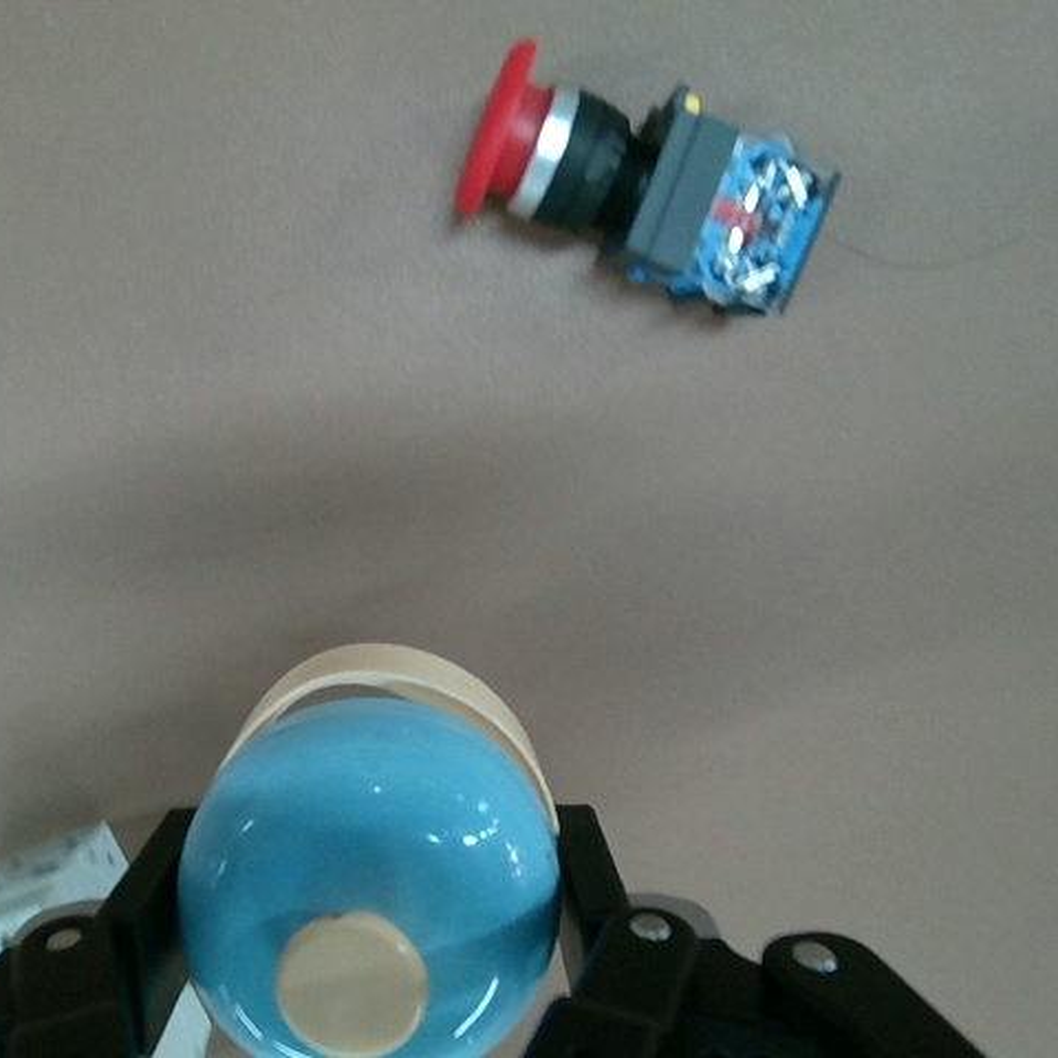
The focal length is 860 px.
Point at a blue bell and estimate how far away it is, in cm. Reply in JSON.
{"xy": [371, 893], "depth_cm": 11.3}
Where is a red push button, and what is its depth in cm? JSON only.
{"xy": [651, 177], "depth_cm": 18.4}
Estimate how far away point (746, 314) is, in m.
0.207
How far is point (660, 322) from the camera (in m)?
0.217
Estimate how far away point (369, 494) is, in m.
0.224
